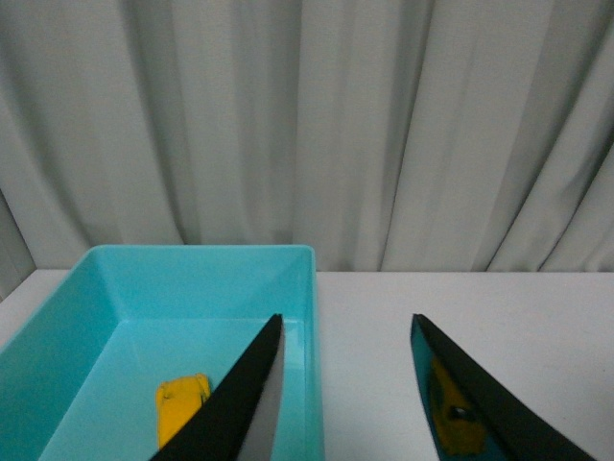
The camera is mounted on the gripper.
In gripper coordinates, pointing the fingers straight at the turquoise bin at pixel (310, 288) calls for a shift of 0.2 inches left and 6.2 inches down.
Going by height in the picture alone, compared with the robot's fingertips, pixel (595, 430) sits lower.
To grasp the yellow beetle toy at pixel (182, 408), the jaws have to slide left.
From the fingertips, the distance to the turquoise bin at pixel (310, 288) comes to 10.6 inches.
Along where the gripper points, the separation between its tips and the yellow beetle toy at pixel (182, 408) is 4.9 inches.
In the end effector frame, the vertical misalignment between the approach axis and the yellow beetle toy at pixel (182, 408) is 8.4 inches down.
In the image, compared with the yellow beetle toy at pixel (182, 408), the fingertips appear higher.
